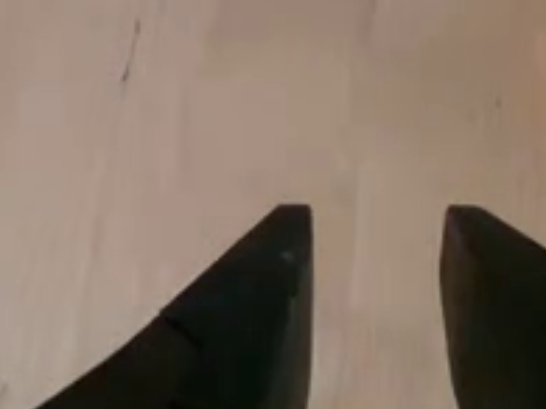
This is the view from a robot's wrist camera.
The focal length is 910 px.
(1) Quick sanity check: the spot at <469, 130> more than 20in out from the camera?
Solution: No
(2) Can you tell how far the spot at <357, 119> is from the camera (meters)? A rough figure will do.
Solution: Approx. 0.24m
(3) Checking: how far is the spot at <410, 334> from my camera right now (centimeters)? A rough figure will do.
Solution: Approx. 21cm
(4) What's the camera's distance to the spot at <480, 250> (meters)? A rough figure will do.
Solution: Approx. 0.09m
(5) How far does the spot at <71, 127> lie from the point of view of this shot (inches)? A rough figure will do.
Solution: Approx. 9in
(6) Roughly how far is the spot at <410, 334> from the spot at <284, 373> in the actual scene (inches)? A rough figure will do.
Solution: Approx. 5in
